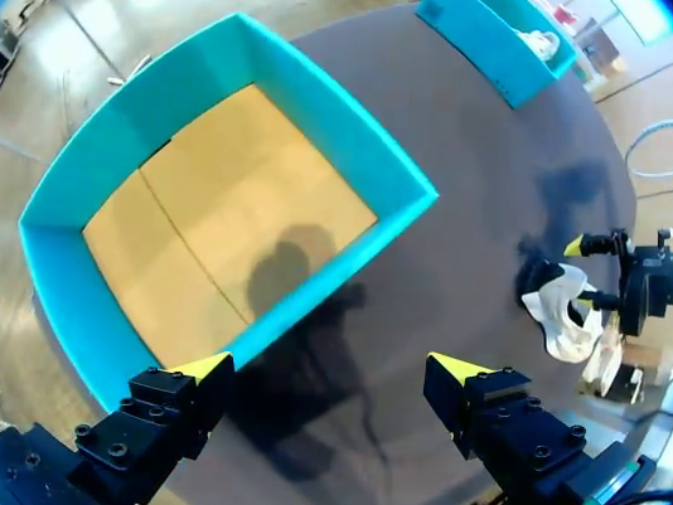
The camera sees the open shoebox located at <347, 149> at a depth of 27 cm.
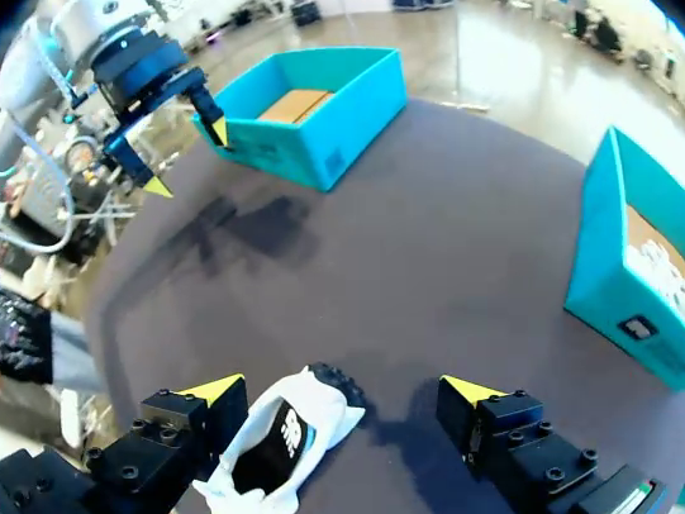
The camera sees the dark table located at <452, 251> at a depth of 34 cm.
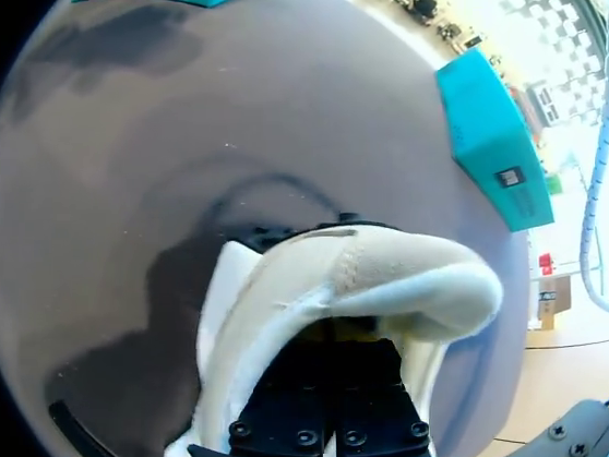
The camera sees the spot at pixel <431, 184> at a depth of 25 cm.
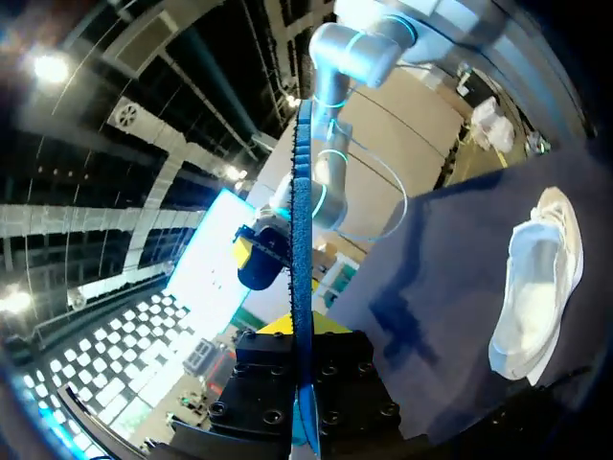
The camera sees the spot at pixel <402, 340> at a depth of 39 cm.
